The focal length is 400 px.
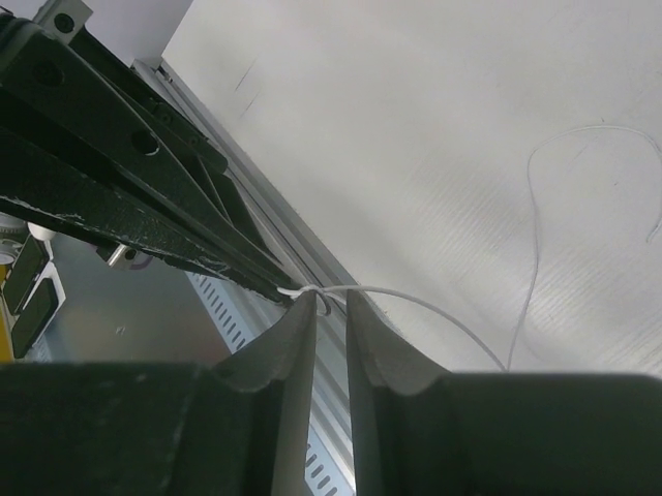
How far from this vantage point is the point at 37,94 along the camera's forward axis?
0.122 m

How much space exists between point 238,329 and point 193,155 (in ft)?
1.014

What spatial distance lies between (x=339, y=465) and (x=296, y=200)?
264 millimetres

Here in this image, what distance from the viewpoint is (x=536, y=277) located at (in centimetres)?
29.9

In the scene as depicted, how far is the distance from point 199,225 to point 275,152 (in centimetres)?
33.6

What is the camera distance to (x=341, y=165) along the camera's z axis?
0.413 metres

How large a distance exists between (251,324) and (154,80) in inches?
17.96

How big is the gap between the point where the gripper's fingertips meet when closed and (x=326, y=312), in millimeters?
240

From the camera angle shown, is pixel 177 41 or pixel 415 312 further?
pixel 177 41

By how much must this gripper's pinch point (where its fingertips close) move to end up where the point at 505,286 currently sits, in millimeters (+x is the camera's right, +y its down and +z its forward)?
(135, 8, 160)

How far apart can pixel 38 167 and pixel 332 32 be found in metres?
0.400

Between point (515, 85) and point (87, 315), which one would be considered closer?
point (515, 85)

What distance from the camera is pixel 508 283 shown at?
30.9 cm

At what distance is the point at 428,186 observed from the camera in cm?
35.7

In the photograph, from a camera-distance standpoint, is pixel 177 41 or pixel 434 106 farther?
pixel 177 41

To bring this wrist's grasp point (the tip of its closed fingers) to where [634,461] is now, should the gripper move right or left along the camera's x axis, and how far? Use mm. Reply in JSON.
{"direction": "right", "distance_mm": 24}

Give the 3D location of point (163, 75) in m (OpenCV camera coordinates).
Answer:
(-0.268, -0.283, 0.636)

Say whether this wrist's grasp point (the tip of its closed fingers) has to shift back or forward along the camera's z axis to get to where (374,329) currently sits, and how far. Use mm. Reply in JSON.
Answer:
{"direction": "back", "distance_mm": 47}

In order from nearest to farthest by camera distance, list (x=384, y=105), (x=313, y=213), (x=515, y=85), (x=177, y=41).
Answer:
(x=515, y=85) < (x=384, y=105) < (x=313, y=213) < (x=177, y=41)

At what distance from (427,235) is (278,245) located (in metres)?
0.165

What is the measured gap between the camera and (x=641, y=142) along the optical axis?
0.277m

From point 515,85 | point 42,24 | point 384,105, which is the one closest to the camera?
point 42,24

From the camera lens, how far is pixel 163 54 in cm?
64.6

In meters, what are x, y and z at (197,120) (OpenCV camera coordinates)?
(-0.189, -0.187, 0.562)

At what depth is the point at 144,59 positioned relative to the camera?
68.3 centimetres

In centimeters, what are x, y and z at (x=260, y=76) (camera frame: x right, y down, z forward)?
(-9.1, -22.2, 50.4)

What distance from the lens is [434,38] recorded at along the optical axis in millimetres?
377
